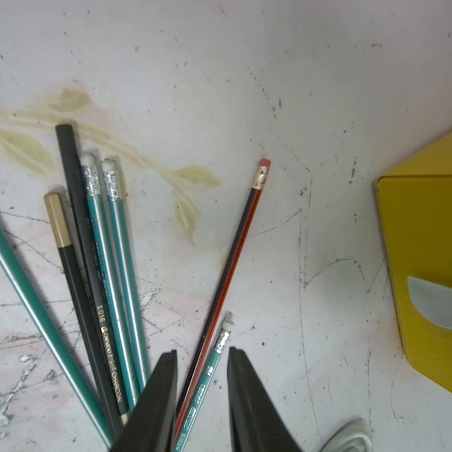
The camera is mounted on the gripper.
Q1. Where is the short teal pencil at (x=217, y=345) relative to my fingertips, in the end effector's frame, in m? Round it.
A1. 0.01 m to the right; 0.06 m down; 0.05 m forward

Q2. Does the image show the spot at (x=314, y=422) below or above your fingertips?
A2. below

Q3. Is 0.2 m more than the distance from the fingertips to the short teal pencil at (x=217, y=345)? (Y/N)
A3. Y

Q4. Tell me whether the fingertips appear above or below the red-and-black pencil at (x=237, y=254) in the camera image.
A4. below

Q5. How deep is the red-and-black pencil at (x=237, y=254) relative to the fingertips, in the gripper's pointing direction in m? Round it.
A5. around 0.08 m

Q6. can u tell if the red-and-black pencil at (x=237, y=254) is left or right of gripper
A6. right

